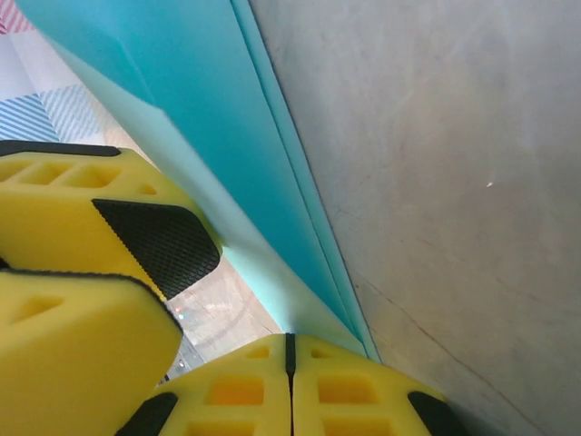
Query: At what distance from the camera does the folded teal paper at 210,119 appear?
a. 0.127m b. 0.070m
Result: b.
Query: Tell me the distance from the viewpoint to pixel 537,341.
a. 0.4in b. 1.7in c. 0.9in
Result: b.
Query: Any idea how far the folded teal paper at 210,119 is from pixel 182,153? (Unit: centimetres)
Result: 1.2cm.
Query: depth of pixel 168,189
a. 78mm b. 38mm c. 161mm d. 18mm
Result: a.
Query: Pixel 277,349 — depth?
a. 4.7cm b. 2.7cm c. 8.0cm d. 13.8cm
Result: c.
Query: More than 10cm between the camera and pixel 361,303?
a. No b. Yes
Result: a.
